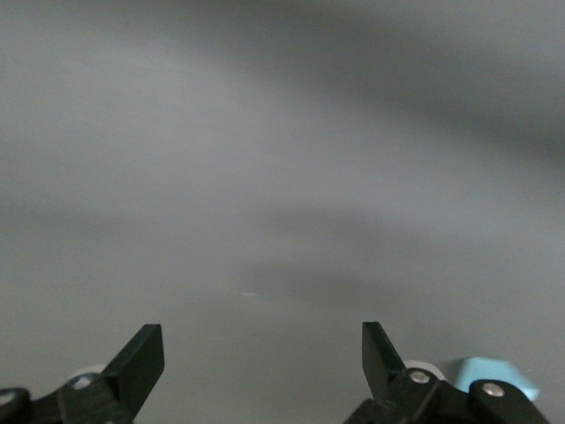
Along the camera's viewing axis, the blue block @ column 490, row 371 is 490 mm out.
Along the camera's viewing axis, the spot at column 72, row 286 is 449 mm out.
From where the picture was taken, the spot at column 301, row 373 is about 491 mm away.
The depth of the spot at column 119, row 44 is 387 mm.
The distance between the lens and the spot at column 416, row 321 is 480 mm.
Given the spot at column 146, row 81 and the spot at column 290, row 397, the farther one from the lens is the spot at column 290, row 397.
